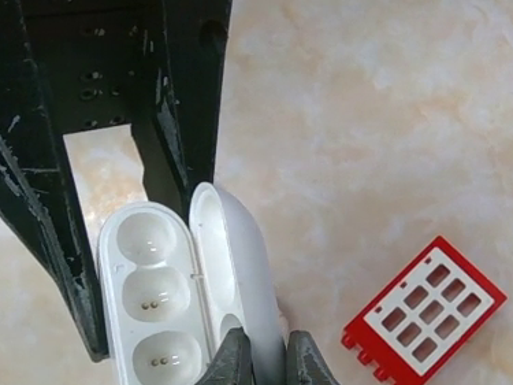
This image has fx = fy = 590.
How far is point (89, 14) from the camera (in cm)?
15.8
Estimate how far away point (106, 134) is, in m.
0.483
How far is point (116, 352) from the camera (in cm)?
14.6
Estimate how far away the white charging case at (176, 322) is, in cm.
14.6
